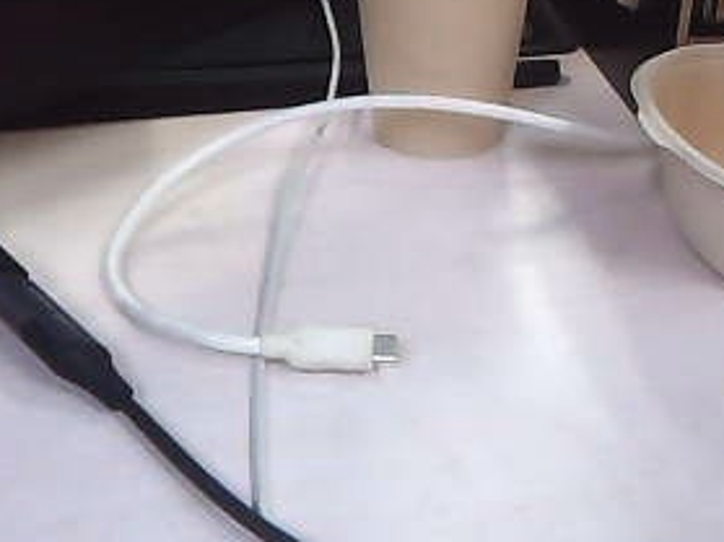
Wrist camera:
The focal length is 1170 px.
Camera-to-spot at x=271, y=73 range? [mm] 488 mm
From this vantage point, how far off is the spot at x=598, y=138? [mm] 439 mm
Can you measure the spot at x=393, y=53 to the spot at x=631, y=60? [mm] 108 mm
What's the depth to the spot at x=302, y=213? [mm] 420 mm
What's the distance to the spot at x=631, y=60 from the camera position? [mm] 473 mm
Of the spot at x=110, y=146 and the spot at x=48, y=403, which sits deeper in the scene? The spot at x=110, y=146
